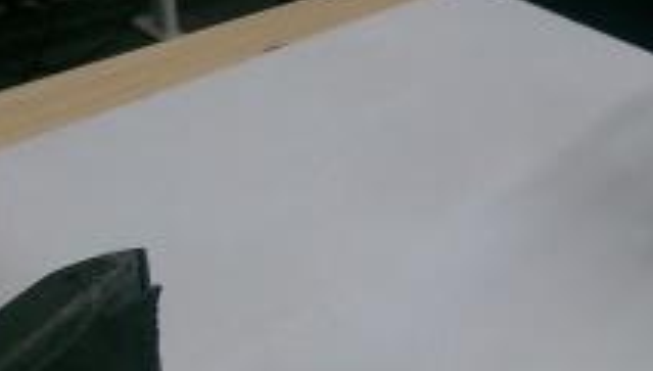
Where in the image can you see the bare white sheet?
(507, 262)
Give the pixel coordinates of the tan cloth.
not found
